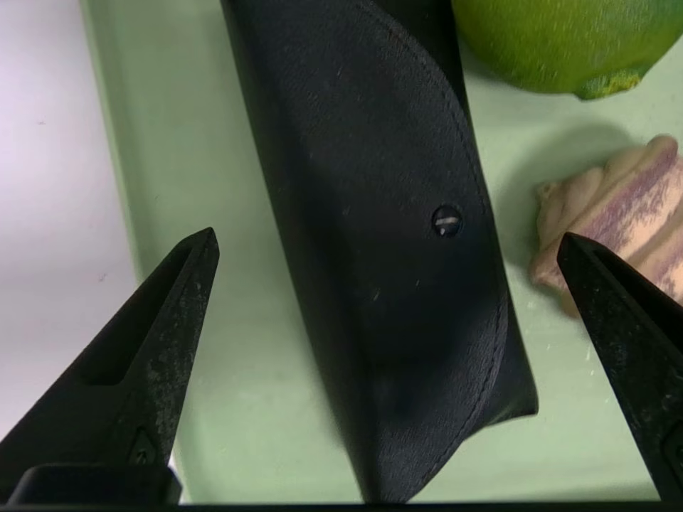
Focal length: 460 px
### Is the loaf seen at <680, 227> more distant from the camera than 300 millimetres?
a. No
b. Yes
a. No

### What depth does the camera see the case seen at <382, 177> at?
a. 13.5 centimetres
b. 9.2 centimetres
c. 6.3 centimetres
a. 13.5 centimetres

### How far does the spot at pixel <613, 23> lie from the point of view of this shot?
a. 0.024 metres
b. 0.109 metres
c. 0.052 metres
b. 0.109 metres

